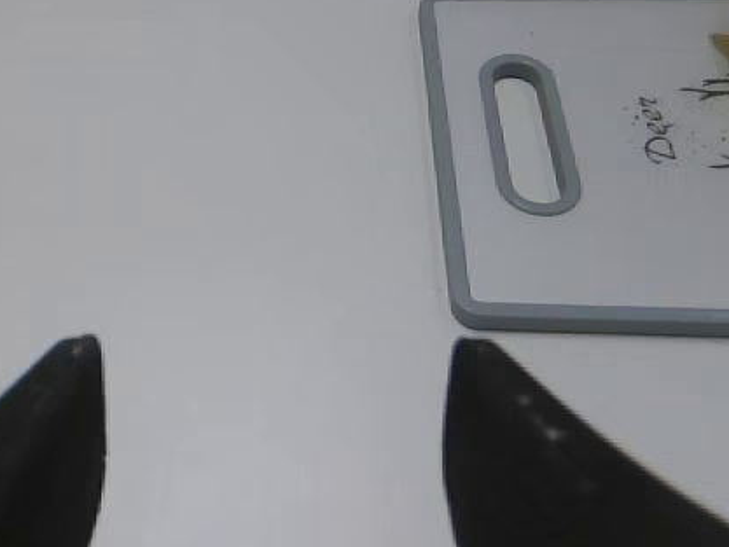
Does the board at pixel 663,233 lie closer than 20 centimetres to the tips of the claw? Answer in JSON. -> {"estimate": false}
